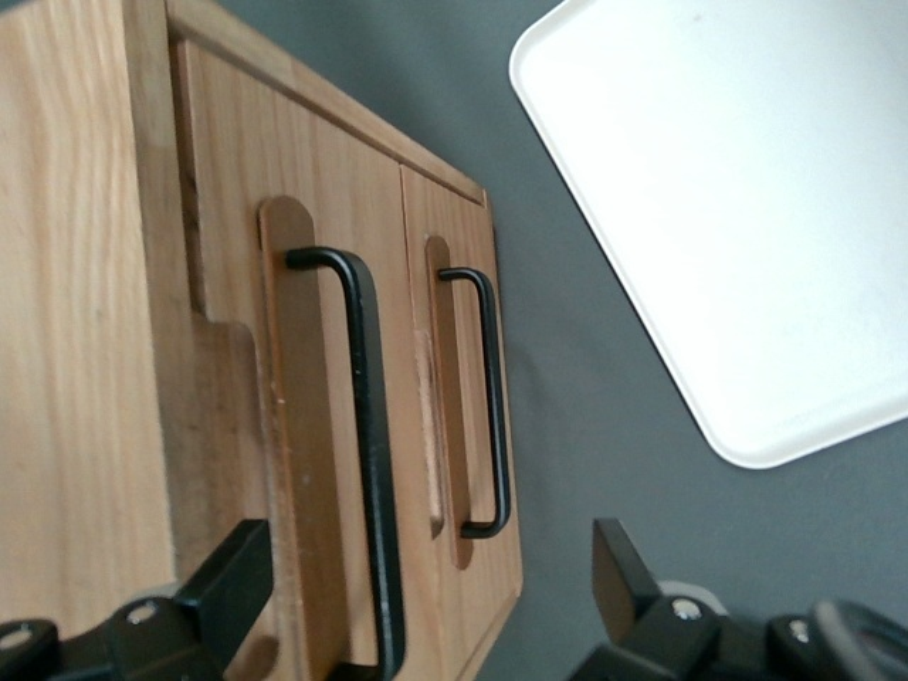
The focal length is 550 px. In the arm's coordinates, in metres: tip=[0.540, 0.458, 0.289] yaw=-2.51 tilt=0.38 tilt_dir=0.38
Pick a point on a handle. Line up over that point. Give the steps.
Handle: at (355, 275)
Where the gripper would land: (591, 391)
Gap right in the image ≈ -0.039 m
Gap up in the image ≈ 0.076 m
Image right, in the arm's axes = (cos(yaw), sin(yaw)) = (cos(-2.51), sin(-2.51)) = (-0.807, -0.590)
Image up, in the arm's axes = (-sin(yaw), cos(yaw)) = (0.590, -0.807)
Move = gap right × image right + gap up × image up = -0.039 × (-0.807, -0.590) + 0.076 × (0.590, -0.807) = (0.076, -0.038) m
Goal = tip + move = (0.540, 0.458) + (0.076, -0.038) = (0.616, 0.420) m
Distance to move = √(0.076² + (-0.038)²) = 0.085 m
Lined up before the move (within 0.02 m)? 0.085 ≥ 0.02, so no
